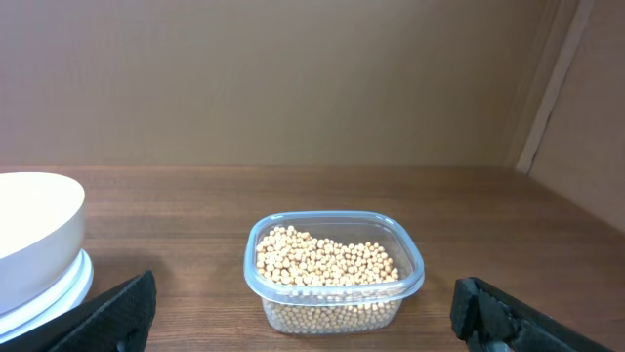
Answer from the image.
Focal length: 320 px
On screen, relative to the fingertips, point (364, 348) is lower.
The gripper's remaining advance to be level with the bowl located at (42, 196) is 0.221 meters.
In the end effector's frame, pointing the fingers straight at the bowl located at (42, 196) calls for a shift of 0.286 meters to the left and 0.087 meters down.
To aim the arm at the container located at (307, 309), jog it 0.002 meters to the left and 0.139 meters down.
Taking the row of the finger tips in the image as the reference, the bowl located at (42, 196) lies above it.
